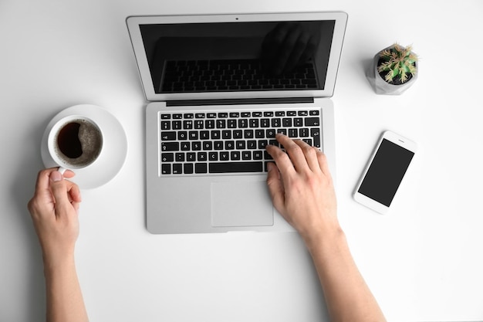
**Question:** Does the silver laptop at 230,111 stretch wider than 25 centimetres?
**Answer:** Yes

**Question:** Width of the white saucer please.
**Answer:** 14.4 centimetres, roughly.

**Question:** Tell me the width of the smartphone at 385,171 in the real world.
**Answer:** Somewhere near 6.5 centimetres.

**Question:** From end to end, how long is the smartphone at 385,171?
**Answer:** 13.3 centimetres or so.

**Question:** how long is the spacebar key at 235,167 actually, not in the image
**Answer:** around 8.8 centimetres

